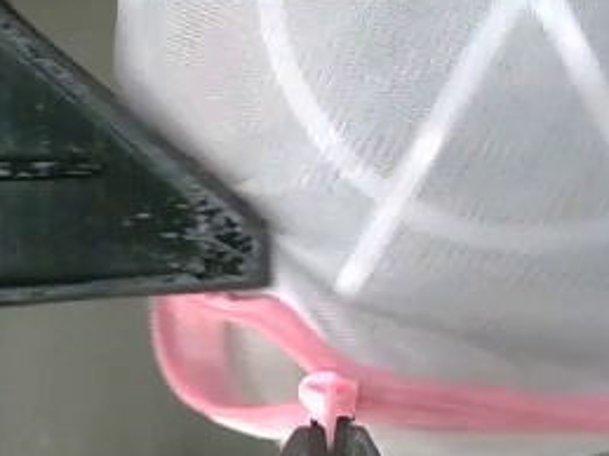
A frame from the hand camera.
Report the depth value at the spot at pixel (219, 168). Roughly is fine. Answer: The spot at pixel (219, 168) is at a depth of 17 cm.
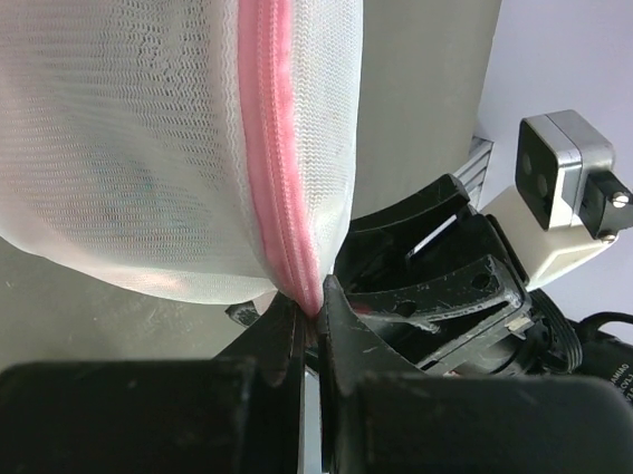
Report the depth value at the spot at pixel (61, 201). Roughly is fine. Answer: The spot at pixel (61, 201) is at a depth of 13 cm.
